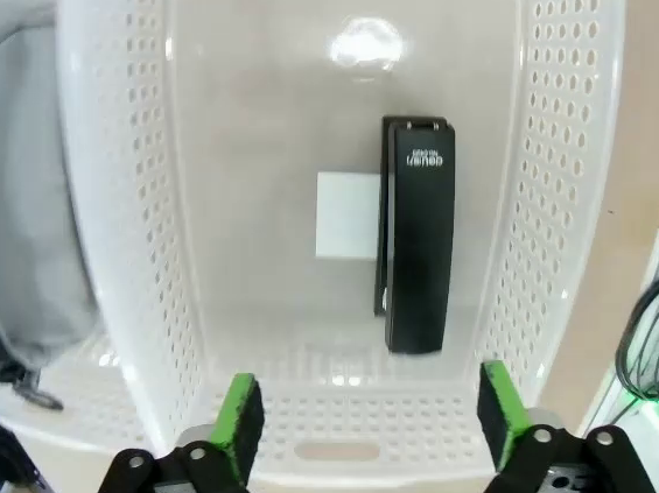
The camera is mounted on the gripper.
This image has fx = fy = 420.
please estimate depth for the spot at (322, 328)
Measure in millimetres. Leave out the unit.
267
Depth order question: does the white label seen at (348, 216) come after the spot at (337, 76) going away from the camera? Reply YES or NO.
YES
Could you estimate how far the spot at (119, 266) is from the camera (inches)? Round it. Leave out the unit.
7
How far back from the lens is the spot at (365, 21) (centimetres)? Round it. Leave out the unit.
19
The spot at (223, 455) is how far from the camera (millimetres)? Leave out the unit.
98
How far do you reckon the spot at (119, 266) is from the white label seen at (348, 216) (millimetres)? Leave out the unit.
125
